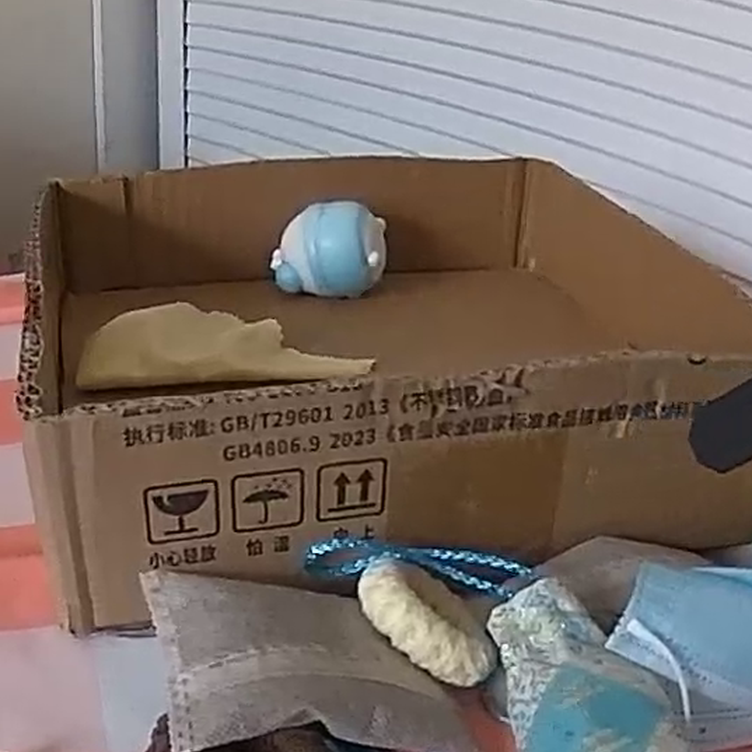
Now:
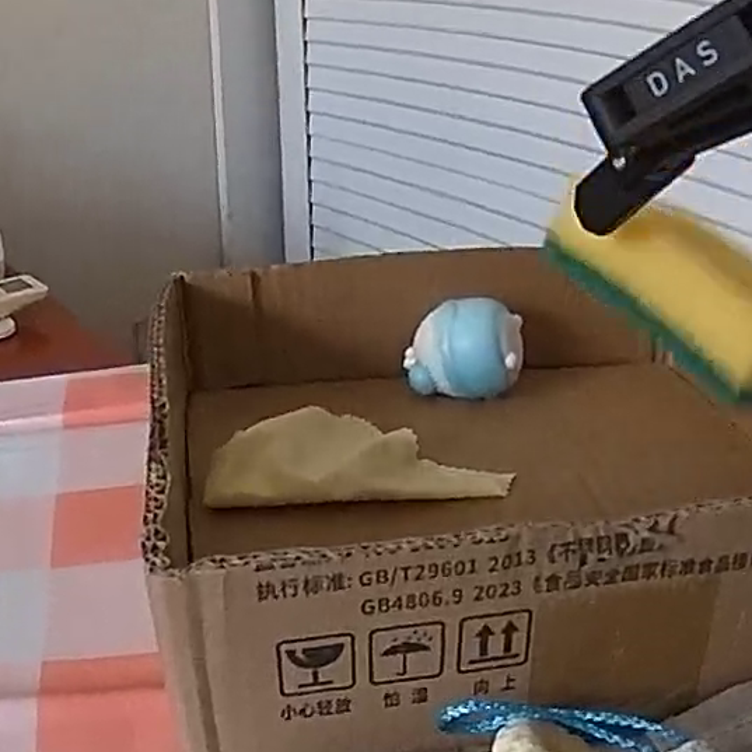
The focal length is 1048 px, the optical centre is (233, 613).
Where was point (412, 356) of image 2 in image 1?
[279, 256]
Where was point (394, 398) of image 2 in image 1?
[260, 297]
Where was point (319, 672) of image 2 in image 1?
[185, 519]
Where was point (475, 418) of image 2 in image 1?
[338, 313]
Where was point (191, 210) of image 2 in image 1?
[69, 140]
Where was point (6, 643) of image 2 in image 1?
out of view
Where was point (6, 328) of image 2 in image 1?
out of view
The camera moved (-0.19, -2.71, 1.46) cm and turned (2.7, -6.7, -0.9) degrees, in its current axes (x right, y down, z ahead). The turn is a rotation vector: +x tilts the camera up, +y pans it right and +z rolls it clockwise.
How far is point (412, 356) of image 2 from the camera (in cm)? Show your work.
In image 1: (279, 256)
Lens distortion: too large to triangulate
Estimated depth ≈ 45.3 cm
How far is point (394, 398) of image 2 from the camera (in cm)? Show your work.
In image 1: (260, 297)
Lens distortion: too large to triangulate
Estimated depth ≈ 45.8 cm
